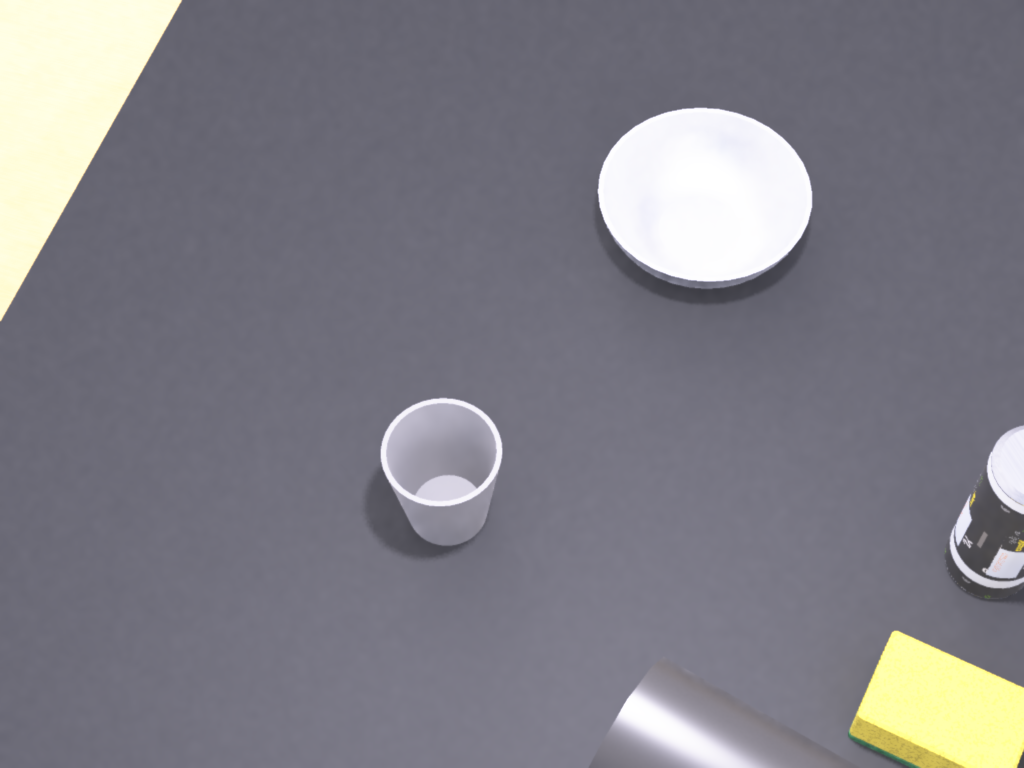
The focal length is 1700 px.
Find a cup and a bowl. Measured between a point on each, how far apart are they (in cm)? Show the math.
Cup: at (443, 468), depth ≈ 107.6 cm
Bowl: at (704, 197), depth ≈ 118.7 cm
Difference in the image plane ≈ 25.6 cm
Depth difference = 118.7 - 107.6 = 11.1 cm
Straight-line distance = √(difference in the image plane² + depth difference²) = √(25.6² + 11.1²) = 27.9 cm
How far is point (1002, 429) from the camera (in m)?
1.097
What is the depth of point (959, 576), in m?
1.032
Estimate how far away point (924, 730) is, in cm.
95.7
